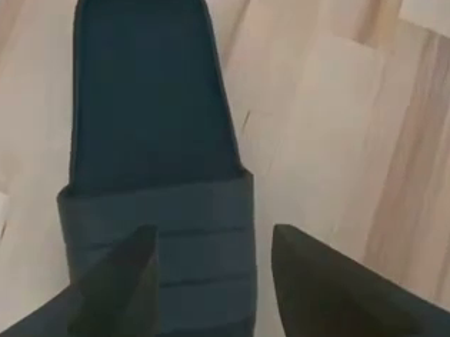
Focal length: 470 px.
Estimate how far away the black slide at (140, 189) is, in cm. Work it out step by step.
True size: about 8.8 cm
Edges: (60, 193), (253, 185)
Size in the image = sqrt((253 - 60)^2 + (193 - 185)^2) = 193 px
Distance from the camera = focal length * true size / size in the image = 470 * 8.8 / 193 = 21.4 cm
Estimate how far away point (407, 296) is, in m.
0.070
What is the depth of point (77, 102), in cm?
23.8
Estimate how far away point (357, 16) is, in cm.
28.9
